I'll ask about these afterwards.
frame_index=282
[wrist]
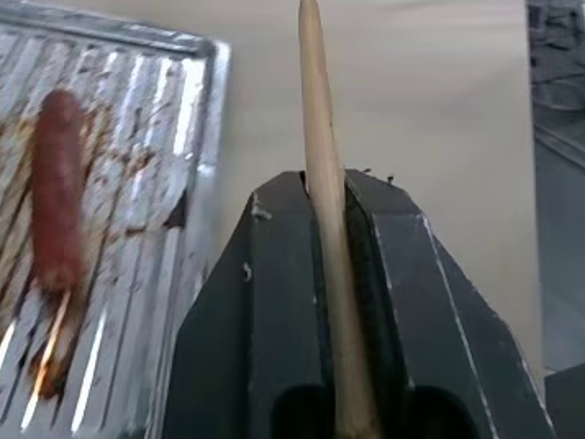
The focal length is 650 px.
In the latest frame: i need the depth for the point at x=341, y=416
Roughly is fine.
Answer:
7 cm
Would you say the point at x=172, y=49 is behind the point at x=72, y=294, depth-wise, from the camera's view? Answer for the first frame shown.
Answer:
Yep
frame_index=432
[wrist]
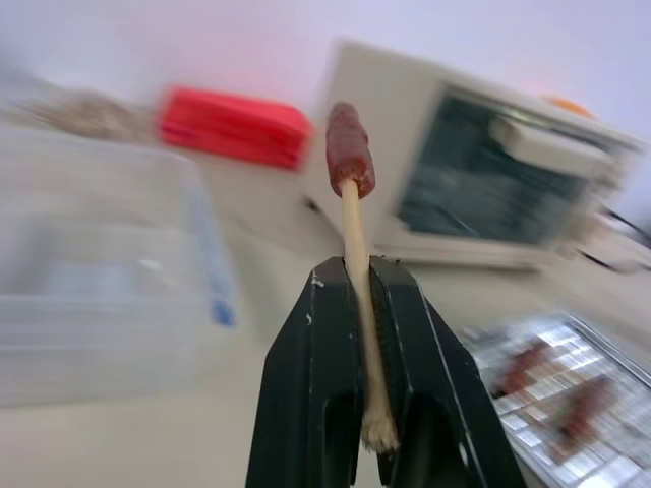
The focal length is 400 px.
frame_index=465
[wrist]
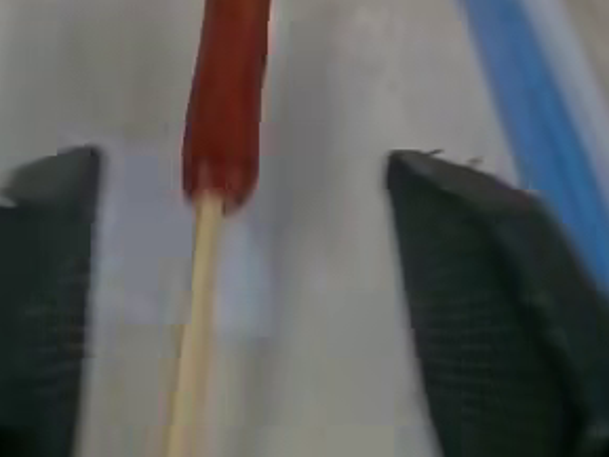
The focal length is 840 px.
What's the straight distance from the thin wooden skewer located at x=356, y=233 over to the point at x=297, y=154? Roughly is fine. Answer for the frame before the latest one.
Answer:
49 cm
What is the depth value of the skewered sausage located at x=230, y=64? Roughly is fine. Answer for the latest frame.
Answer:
18 cm
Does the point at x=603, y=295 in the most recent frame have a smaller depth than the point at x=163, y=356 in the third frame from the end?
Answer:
Yep
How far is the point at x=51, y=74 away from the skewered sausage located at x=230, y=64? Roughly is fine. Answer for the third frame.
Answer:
6 cm
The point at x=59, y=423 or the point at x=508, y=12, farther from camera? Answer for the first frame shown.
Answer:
The point at x=508, y=12
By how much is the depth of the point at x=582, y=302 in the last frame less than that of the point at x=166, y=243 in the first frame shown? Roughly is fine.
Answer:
15 cm
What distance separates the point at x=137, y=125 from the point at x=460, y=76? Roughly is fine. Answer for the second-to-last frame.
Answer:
43 cm
